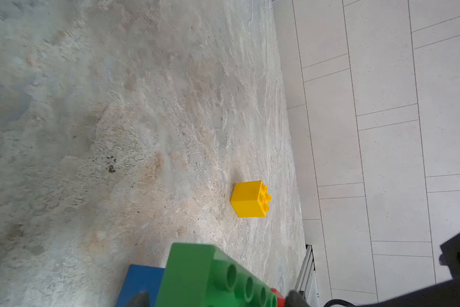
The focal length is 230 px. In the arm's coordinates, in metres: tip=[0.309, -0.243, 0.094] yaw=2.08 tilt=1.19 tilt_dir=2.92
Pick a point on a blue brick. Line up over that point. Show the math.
Blue brick: at (143, 280)
Where the gripper would land: (216, 299)
Offset right in the picture ~ 0.019 m, after correcting for the viewing angle (in raw pixels, the point is left of the landing spot)
Offset up in the picture ~ 0.001 m
Picture right, in the arm's axes = (cos(yaw), sin(yaw)) = (cos(2.08), sin(2.08)) = (-0.487, 0.873)
Picture up, in the arm's axes = (-sin(yaw), cos(yaw)) = (-0.873, -0.487)
Move = offset right * picture right + offset up * picture up = 0.019 * (-0.487, 0.873) + 0.001 * (-0.873, -0.487) = (-0.010, 0.016) m
Target = tip + move = (0.309, -0.243) + (-0.010, 0.016) = (0.299, -0.227) m
Distance to move = sqrt((-0.010)**2 + 0.016**2) = 0.019 m
Lined up to begin with (within 0.02 m)? 0.019 < 0.02, so yes
